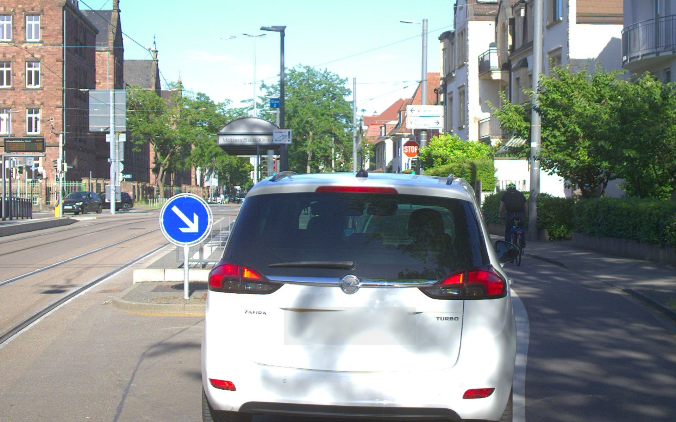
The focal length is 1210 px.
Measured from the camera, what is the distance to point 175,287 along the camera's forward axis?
55.5 feet

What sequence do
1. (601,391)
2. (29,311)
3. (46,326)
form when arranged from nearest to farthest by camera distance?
(601,391) < (46,326) < (29,311)

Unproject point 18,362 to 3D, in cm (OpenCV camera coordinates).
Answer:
(-279, 136, 1061)

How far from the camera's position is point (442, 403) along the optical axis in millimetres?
6274

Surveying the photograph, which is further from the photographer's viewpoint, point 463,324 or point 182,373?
point 182,373

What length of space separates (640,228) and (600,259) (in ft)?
3.57

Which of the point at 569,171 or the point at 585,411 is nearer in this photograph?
the point at 585,411

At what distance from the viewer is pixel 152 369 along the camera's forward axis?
10253 mm

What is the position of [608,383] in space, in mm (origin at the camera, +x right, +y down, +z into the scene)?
(2273, 1467, 10045)

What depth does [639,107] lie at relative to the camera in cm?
2984

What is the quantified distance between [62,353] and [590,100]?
21969 mm

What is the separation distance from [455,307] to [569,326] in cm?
807

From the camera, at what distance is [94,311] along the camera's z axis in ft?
49.3

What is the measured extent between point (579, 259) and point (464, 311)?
20512mm

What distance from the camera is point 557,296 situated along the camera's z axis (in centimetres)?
1792

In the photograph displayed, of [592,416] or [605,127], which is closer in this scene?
[592,416]

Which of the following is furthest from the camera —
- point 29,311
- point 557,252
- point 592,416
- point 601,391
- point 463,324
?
point 557,252

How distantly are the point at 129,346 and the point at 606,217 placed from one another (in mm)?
19122

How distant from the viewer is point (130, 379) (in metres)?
9.66

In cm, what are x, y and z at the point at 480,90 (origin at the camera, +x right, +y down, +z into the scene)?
(803, -639, 6684)

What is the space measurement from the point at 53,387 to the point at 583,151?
27.1 meters

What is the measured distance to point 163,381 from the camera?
31.9ft

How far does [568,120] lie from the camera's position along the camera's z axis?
114ft
